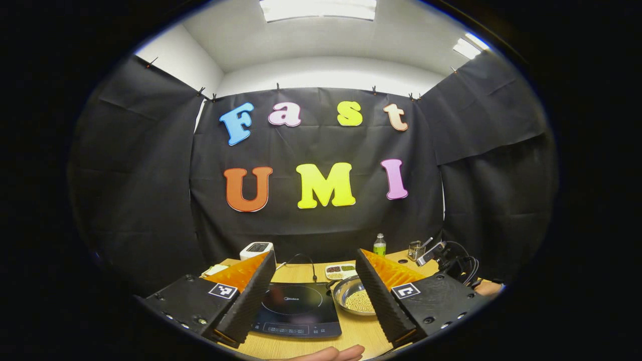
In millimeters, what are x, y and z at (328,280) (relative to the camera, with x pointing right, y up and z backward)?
(41, -468, -567)

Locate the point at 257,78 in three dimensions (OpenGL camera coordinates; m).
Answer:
(-0.637, 1.216, -1.221)

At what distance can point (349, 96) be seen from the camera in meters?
1.067

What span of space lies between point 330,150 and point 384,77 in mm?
1243

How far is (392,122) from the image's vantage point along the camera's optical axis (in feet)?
3.384

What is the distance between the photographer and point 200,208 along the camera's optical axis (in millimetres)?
817

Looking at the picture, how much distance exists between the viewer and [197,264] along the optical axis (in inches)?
25.90

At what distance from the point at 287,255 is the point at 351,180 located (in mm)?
648

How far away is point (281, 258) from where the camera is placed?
2.741 ft

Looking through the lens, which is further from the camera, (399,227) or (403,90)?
(403,90)

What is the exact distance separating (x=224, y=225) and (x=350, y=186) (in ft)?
2.735

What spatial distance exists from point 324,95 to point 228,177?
3.169 ft

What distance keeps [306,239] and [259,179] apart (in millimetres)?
499

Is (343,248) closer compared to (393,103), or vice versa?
(343,248)

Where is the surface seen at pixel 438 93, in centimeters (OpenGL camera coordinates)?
(101.6, 87.6, -86.2)

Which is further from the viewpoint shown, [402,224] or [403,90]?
[403,90]

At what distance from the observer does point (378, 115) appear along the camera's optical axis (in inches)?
41.08

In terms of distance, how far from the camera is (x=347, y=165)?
3.213 feet

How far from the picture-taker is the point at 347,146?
1.000 meters

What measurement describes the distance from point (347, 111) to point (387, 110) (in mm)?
331

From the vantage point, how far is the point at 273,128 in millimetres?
989
